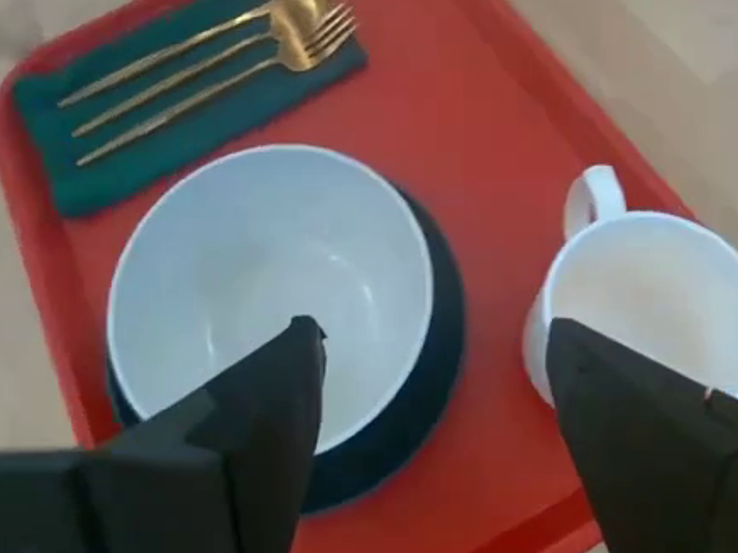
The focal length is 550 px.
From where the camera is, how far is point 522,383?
0.300 meters

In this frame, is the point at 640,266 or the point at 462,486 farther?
the point at 462,486

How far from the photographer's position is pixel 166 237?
277mm

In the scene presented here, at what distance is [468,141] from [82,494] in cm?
34.7

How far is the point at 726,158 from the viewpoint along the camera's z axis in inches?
13.03

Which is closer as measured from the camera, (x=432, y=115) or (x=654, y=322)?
(x=654, y=322)

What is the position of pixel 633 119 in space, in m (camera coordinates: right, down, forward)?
(0.173, -0.103, 0.348)

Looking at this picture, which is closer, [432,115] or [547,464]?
[547,464]

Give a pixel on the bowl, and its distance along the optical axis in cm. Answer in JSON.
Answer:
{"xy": [247, 284], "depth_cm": 30.4}

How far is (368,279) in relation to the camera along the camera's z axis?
0.958 ft

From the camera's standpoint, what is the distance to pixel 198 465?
0.056 metres

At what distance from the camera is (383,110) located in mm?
373

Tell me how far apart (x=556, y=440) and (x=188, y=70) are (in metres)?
0.347

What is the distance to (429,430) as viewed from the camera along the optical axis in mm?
266

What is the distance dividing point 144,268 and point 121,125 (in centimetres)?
17.0

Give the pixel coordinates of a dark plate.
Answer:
[432,344]

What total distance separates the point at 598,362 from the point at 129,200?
0.353 meters

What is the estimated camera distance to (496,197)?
0.341 meters

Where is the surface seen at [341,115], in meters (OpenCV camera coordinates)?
(-0.019, -0.111, 0.375)

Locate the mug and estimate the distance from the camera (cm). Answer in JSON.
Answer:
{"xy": [654, 301], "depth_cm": 24.3}
